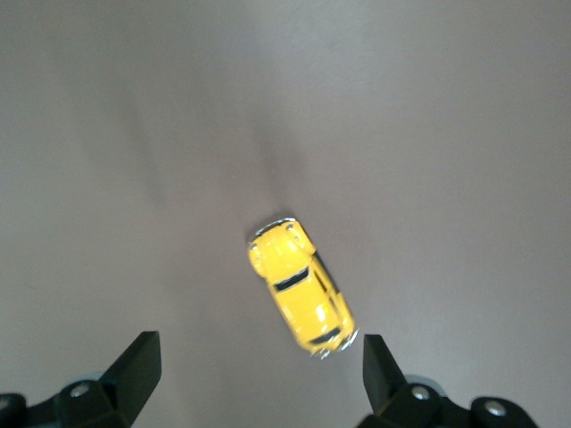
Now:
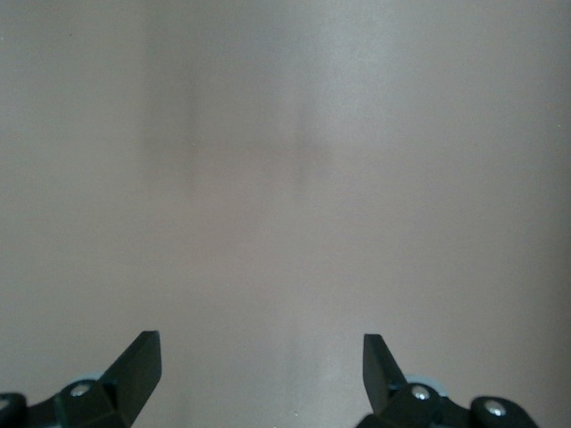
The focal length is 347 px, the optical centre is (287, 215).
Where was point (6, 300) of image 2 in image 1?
hidden
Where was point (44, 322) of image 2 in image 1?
[148, 408]
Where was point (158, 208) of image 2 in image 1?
[220, 258]
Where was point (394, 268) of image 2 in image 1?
[501, 238]
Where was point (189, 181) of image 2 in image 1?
[243, 219]
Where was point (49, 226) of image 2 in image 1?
[116, 313]
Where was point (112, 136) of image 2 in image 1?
[144, 199]
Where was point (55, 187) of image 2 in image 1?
[106, 272]
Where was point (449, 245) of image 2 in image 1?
[557, 192]
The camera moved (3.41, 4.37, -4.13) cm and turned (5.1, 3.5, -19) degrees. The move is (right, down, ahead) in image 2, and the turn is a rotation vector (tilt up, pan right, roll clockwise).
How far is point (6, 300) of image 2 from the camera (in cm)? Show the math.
Same point in image 1: hidden, so can't triangulate
Depth ≈ 31.8 cm
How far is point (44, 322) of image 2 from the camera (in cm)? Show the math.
Same point in image 1: (148, 408)
Lens distortion: small
With the camera's turn undone = (148, 408) rotated by (-5.1, -3.5, 19) degrees = (49, 392)
Parallax in y = 392 − 322 = 70 px
Pixels from centre = 392 − 215 = 177 px
Depth = (focal length × move down − pixels from centre × move ahead) ÷ parallax = (347 × 4.37 − 177 × (-4.13)) ÷ 70 = (1516.39 − (-731.01)) ÷ 70 = 2247.4 ÷ 70 = 32.1 cm
